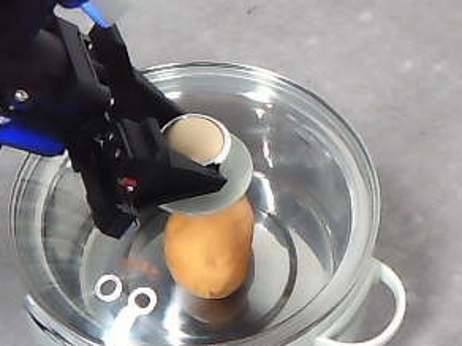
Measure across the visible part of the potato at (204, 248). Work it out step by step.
True span ≈ 5.9 cm
Opposite edges: (165, 248), (250, 248)
Apparent span = 250 - 165 = 85 px
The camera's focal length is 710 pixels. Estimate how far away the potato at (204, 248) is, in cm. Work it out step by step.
Distance from the camera = focal length · true span / apparent span = 710 · 5.9 / 85 = 49.3 cm
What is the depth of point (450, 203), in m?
0.651
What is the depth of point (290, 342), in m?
0.427
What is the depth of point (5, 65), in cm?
32.0
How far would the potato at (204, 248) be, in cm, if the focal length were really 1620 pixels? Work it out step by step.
Distance from the camera = focal length · true span / apparent span = 1620 · 5.9 / 85 = 112.4 cm
